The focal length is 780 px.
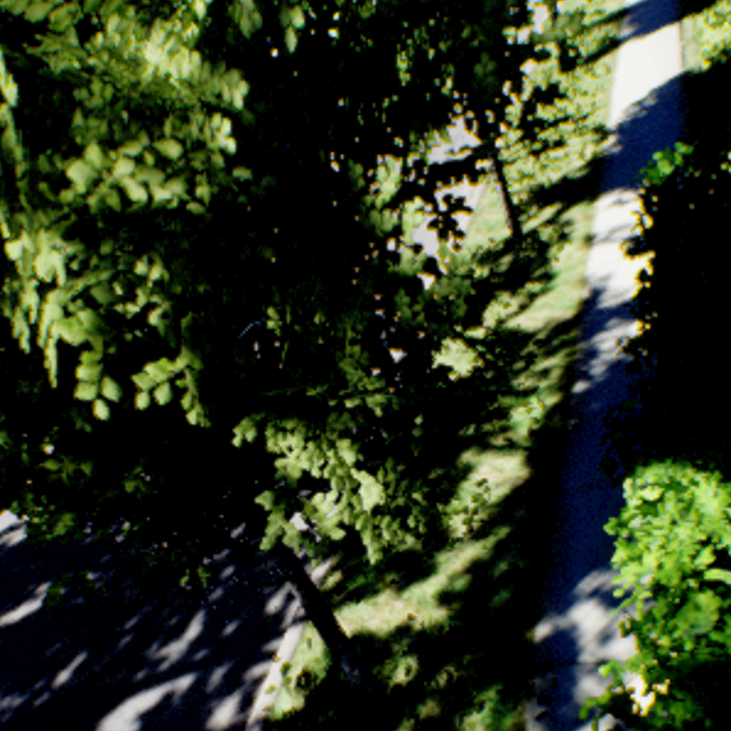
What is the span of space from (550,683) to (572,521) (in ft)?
4.98

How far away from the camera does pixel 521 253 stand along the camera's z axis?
10.8m

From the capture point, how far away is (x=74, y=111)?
2.72 metres

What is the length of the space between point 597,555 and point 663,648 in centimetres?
285

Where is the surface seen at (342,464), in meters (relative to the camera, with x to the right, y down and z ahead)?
(-0.09, 0.40, 3.02)

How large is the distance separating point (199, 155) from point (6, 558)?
882 centimetres

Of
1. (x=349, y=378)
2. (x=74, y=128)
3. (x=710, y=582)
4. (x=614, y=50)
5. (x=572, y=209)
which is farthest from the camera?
(x=614, y=50)

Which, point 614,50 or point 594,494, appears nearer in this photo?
point 594,494

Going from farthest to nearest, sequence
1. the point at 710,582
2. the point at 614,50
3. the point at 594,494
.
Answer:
the point at 614,50 → the point at 594,494 → the point at 710,582

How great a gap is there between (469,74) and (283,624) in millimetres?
6510

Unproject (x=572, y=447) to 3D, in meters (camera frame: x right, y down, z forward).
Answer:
(1.78, 0.75, 6.78)

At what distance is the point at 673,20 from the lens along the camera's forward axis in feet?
58.0

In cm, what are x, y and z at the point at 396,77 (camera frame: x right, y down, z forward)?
(9, -87, 267)

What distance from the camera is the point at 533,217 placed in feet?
38.4

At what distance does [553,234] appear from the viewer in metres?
10.7

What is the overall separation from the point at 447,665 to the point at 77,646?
4104 mm

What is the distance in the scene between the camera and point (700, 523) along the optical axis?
3.35 meters

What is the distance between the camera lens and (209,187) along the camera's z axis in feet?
8.44

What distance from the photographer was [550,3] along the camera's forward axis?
2988mm

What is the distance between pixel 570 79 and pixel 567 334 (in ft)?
34.3

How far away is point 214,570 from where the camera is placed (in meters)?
7.53

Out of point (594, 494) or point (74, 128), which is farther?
point (594, 494)
